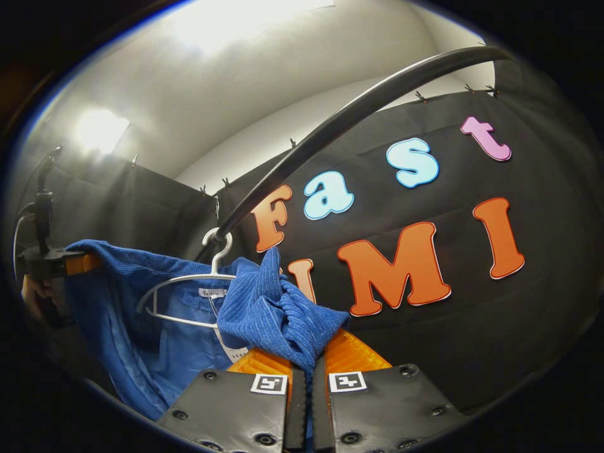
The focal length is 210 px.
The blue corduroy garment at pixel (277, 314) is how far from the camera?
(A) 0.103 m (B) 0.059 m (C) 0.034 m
(A) 0.103 m
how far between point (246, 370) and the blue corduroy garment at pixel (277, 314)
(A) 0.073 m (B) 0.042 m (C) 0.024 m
(B) 0.042 m
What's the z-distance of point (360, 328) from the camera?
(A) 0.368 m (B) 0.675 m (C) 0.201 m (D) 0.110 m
(B) 0.675 m
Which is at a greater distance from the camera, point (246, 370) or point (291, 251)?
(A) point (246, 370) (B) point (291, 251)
(B) point (291, 251)
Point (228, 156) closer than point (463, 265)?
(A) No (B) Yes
(A) No
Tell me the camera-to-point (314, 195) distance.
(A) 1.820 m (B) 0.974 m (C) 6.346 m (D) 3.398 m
(B) 0.974 m
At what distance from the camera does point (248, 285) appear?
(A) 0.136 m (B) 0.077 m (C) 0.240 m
(A) 0.136 m
